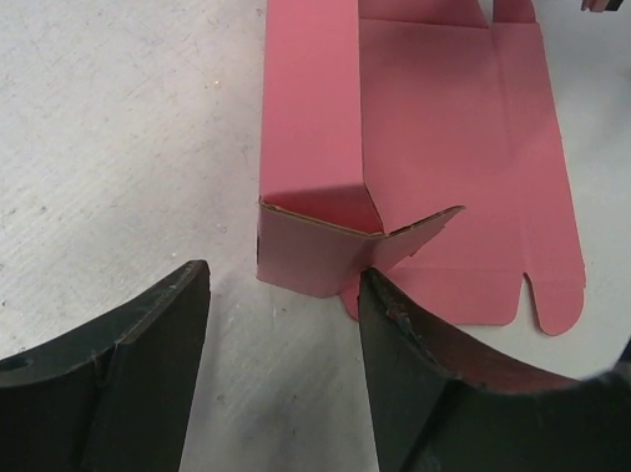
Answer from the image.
**Question:** For pixel (374, 18) and pixel (127, 429), whose distance to the camera is larger? Reply in plain English.
**Answer:** The farther one is pixel (374, 18).

**Question:** Find the depth of pixel (364, 470). Reply in plain English.
**Answer:** I'd say 16.6 centimeters.

**Question:** Give me the range from the camera to pixel (389, 102). Reply in plain English.
**Answer:** I'd estimate 20.9 centimeters.

**Question:** camera distance: pixel (472, 280) less than pixel (65, 309)? (yes/no)
**Answer:** No

**Question:** How much distance separates the camera from pixel (582, 187)? Reply in plain English.
**Answer:** Somewhere near 21.5 centimeters.

**Question:** Length of the straight line joining pixel (582, 187) and pixel (127, 429)? Reply in plain English.
**Answer:** Around 20.5 centimeters, point to point.

**Question:** Could you tell me how far apart pixel (389, 102) and pixel (374, 18) really are? Reply in plain English.
**Answer:** Looks like 4.5 centimeters.

